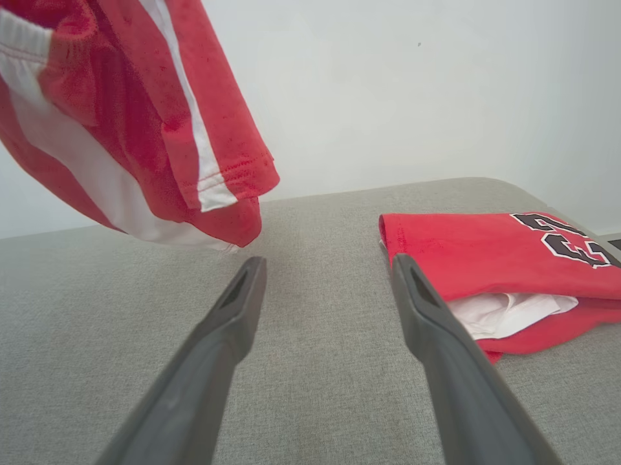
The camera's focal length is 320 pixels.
<question>In the actual world, pixel (348,97) is how far from pixel (286,151)? A rough figure will do.</question>
<answer>around 0.16 meters</answer>
<question>From where this photo was taken, how far away is pixel (451,350)? A rough figure will do.</question>
<answer>around 0.07 meters</answer>
<question>I'm trying to tell which is farther from the camera, pixel (479,225) or pixel (543,270).</question>
<answer>pixel (479,225)</answer>
<question>distance pixel (479,225) and pixel (543,270)
A rough figure will do.</question>
<answer>around 0.08 meters</answer>
<question>Which is nearer to the camera, would you say: pixel (286,151) or pixel (433,300)?</question>
<answer>pixel (433,300)</answer>
<question>How far away does pixel (348,97) sit from the point where this was shot? A rough figure will do.</question>
<answer>around 0.61 meters</answer>
<question>Under 0.1 meters from the camera, pixel (460,299)? True or false?</question>
<answer>false</answer>
<question>Find the real distance, not the image one, between pixel (433,300) and pixel (460,299). A rough figure will do.</question>
<answer>around 0.17 meters</answer>
